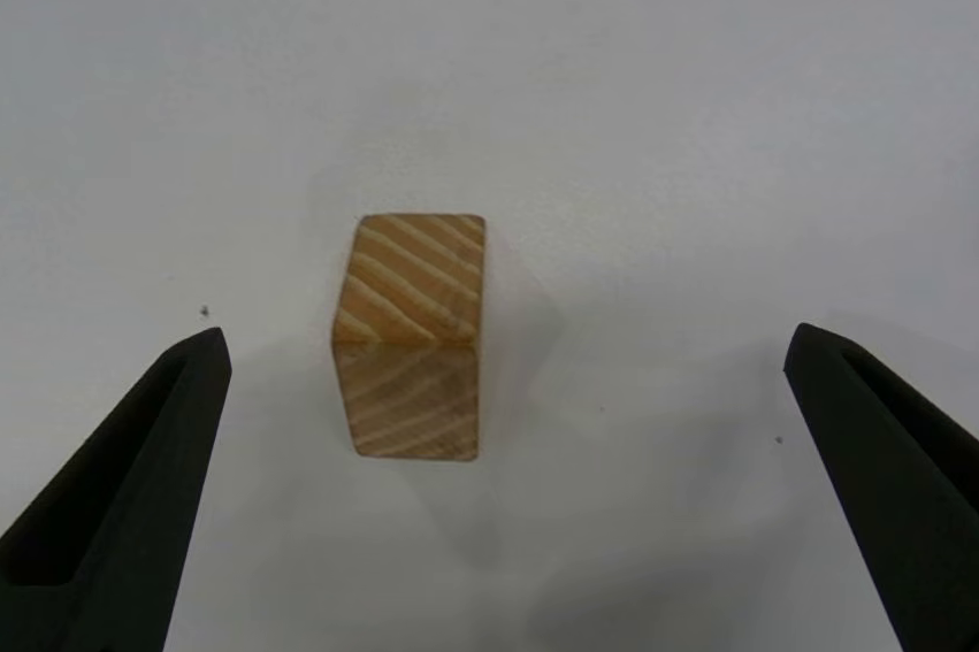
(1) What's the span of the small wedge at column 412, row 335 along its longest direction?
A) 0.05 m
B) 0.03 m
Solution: A
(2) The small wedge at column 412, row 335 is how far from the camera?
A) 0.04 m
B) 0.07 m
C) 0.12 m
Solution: C
